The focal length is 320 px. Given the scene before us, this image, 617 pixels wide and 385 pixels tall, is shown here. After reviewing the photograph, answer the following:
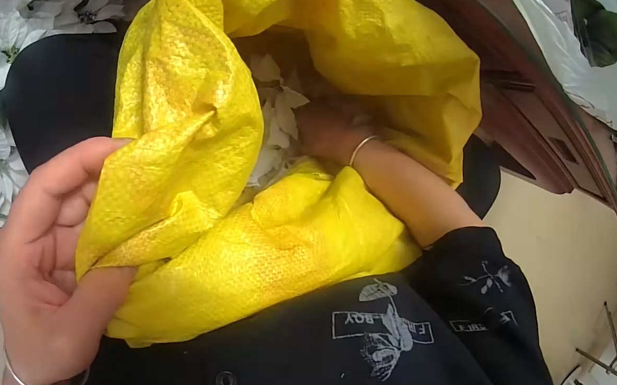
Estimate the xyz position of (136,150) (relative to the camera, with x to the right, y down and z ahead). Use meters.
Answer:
(-0.065, -0.019, 0.112)

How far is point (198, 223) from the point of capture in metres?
0.155

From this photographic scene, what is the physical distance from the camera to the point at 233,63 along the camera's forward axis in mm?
128

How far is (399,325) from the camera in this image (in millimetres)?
181

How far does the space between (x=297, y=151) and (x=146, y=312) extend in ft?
1.412

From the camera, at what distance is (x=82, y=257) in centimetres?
11.0

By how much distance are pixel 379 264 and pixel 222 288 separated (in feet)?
0.667

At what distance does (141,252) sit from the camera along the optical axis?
132 millimetres

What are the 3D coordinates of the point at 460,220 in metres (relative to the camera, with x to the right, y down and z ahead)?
(0.162, 0.022, 0.313)

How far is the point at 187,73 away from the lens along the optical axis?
12.7 centimetres

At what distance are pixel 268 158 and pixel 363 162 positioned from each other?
19.8 cm

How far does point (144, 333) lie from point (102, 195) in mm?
79

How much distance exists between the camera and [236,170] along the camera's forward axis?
15.8 centimetres

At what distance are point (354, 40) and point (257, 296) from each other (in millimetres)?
194

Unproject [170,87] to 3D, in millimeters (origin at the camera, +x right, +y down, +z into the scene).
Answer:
(-57, -48, 127)

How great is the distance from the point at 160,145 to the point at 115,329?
0.316ft

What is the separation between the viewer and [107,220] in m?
0.112

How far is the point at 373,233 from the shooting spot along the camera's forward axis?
28.9 centimetres
